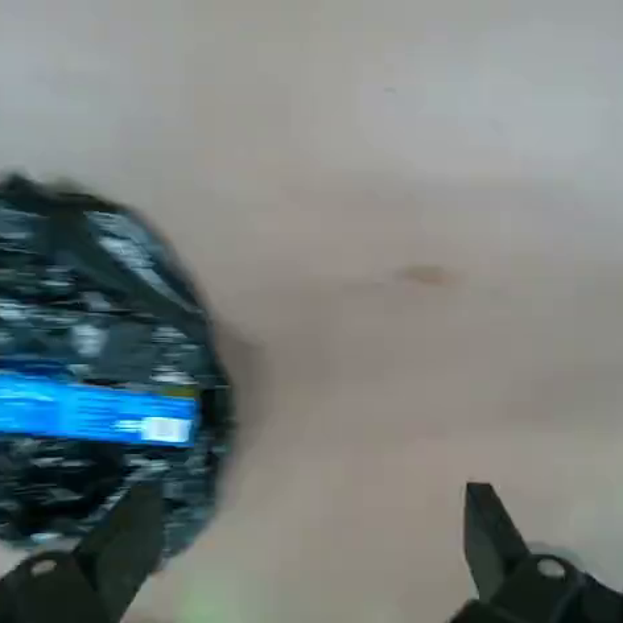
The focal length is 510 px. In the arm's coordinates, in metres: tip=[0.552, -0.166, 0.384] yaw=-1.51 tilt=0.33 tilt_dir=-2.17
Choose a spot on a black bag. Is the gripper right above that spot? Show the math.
Black bag: at (41, 273)
Going straight down, the gripper lands at: (238, 253)
Error right in the picture ≈ -0.157 m
Error up in the picture ≈ 0.010 m, ignoring height (the point only appears below the landing spot because of the viewpoint)
Picture right, in the arm's axes = (cos(yaw), sin(yaw)) = (cos(-1.51), sin(-1.51)) = (0.061, -0.998)
Picture up, in the arm's axes = (-sin(yaw), cos(yaw)) = (0.998, 0.061)
Move = error right * picture right + error up * picture up = -0.157 * (0.061, -0.998) + 0.010 * (0.998, 0.061) = (0.000, 0.157) m
New position = tip + move = (0.552, -0.166) + (0.000, 0.157) = (0.552, -0.009) m
Length of the move = sqrt(0.000^2 + 0.157^2) = 0.157 m
Lined up (within 0.02 m)? 0.157 >= 0.02, so no
